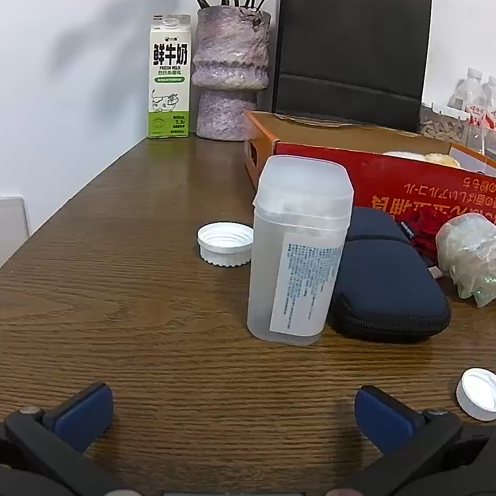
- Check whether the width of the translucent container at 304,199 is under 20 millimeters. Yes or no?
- No.
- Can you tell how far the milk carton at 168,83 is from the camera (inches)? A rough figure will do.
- 23 inches.
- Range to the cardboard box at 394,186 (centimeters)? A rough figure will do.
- 29 centimeters.
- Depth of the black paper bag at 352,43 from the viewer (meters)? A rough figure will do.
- 0.51 meters.
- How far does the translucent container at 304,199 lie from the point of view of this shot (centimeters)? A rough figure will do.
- 15 centimeters.
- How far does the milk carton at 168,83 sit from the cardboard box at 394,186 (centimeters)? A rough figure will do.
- 47 centimeters.
